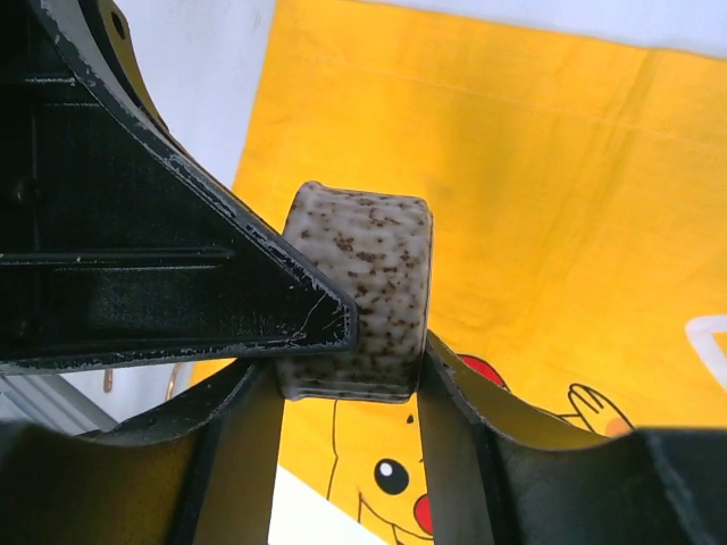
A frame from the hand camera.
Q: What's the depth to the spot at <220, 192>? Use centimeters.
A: Maybe 10.5 cm.
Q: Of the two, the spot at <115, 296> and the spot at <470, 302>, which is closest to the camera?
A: Pretty sure it's the spot at <115, 296>.
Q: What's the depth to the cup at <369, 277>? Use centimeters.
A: The depth is 11.6 cm.
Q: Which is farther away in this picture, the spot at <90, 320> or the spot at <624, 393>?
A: The spot at <624, 393>, I'd say.
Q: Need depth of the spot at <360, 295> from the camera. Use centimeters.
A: That's 11.5 cm.
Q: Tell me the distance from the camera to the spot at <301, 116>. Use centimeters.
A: It's about 35.2 cm away.
